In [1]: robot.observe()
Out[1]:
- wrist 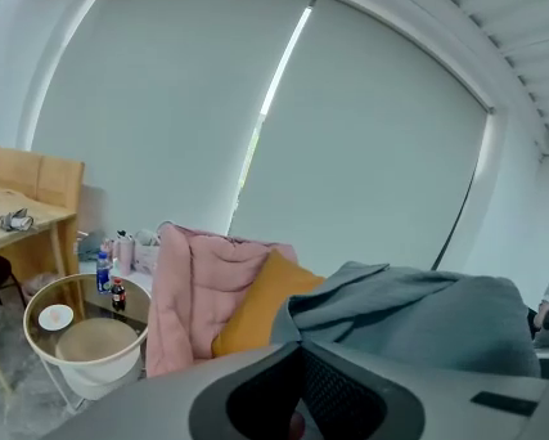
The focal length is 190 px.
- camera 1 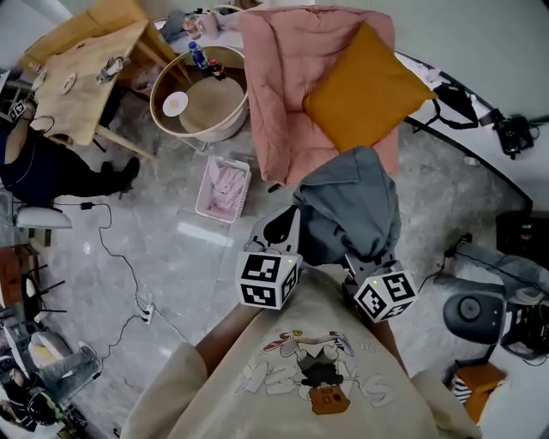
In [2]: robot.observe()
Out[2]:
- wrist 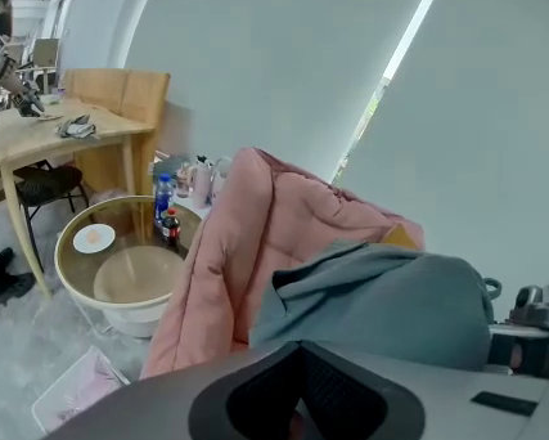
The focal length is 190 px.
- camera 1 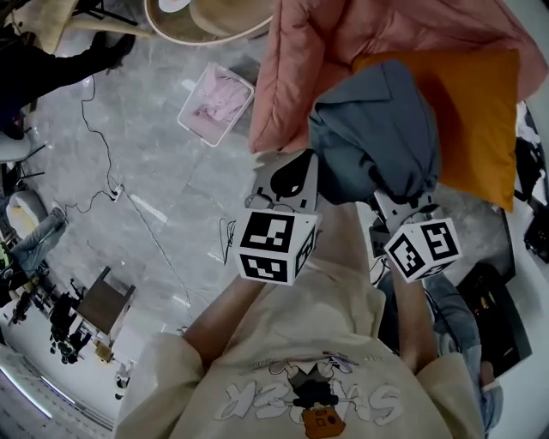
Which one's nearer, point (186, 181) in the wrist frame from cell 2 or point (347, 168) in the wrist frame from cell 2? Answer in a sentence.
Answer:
Comparing point (186, 181) in the wrist frame from cell 2 and point (347, 168) in the wrist frame from cell 2, the smaller distance from the camera belongs to point (347, 168) in the wrist frame from cell 2.
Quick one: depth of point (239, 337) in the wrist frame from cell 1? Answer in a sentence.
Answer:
The distance between the camera and point (239, 337) in the wrist frame from cell 1 comes out to 0.643 metres.
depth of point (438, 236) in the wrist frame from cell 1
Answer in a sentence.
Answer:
The distance between the camera and point (438, 236) in the wrist frame from cell 1 comes out to 1.374 metres.
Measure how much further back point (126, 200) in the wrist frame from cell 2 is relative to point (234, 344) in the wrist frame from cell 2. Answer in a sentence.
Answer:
Subtracting the depth of point (234, 344) in the wrist frame from cell 2 from that of point (126, 200) in the wrist frame from cell 2 gives 0.337 metres.
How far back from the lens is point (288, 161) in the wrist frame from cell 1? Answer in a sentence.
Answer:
Point (288, 161) in the wrist frame from cell 1 lies at roughly 1.116 metres from the camera.
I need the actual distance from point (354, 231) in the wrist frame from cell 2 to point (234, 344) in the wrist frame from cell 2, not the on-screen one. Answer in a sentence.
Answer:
The distance separating point (354, 231) in the wrist frame from cell 2 and point (234, 344) in the wrist frame from cell 2 is roughly 0.479 metres.
